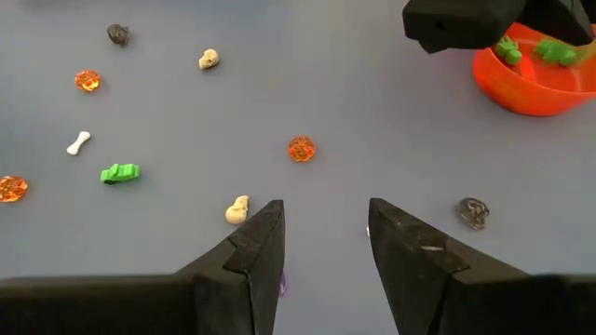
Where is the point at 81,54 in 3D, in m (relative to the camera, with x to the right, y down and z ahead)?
(-0.247, -0.129, 0.345)

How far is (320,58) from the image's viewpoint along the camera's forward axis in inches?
12.59

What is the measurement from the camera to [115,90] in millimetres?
317

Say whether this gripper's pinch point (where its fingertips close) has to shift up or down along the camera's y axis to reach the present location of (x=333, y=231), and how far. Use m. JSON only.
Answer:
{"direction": "down", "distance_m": 0.033}

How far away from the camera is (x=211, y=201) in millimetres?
256

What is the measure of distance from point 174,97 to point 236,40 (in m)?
0.10

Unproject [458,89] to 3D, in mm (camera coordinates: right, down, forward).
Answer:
(157, -74, 291)

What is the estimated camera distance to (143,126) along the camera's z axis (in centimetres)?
29.5

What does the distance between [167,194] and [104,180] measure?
5.6 centimetres

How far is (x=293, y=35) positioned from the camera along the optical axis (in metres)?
0.34

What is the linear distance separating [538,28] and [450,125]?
0.09 metres

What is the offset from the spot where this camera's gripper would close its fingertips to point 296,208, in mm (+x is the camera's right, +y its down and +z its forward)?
(-10, 16, 139)

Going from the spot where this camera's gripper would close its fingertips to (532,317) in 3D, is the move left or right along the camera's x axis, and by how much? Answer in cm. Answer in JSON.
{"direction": "right", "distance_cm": 2.1}

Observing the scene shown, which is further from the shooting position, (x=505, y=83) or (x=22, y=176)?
(x=22, y=176)

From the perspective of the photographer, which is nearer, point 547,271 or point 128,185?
point 547,271

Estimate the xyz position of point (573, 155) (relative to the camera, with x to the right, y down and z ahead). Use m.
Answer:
(0.235, -0.009, 0.254)

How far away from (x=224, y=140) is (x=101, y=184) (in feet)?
0.38

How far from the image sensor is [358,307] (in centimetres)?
21.4

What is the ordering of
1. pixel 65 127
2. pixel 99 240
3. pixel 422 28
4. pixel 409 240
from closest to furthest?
pixel 409 240
pixel 422 28
pixel 99 240
pixel 65 127

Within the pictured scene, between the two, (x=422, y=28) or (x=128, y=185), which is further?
(x=128, y=185)

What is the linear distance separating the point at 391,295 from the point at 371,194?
167mm

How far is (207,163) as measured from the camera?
27.2 centimetres

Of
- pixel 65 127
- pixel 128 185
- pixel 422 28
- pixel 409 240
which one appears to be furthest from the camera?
pixel 65 127

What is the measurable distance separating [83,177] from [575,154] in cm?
43.3

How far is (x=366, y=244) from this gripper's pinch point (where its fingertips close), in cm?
13.7

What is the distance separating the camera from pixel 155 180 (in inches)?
10.56

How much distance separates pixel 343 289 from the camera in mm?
219
